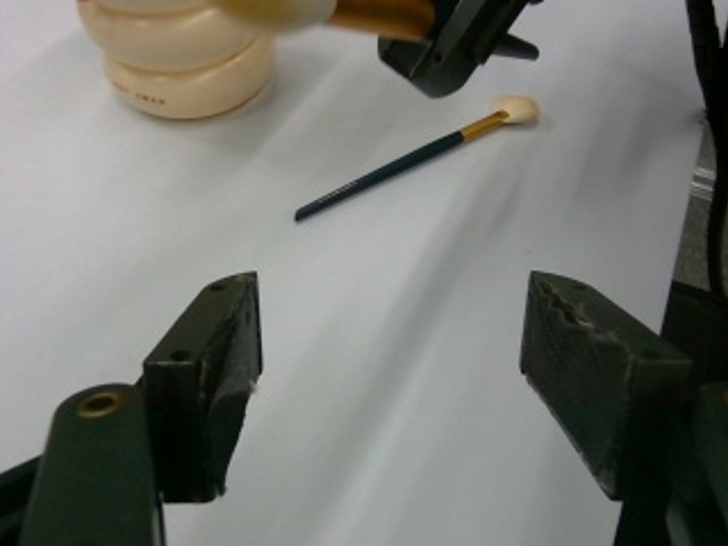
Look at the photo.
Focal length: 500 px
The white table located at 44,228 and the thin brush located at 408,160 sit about 19.2 cm from each other.
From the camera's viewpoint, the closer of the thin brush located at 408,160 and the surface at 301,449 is the surface at 301,449.
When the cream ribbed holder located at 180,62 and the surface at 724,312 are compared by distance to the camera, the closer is the cream ribbed holder located at 180,62.
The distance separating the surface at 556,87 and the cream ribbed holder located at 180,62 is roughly 22.8 cm.
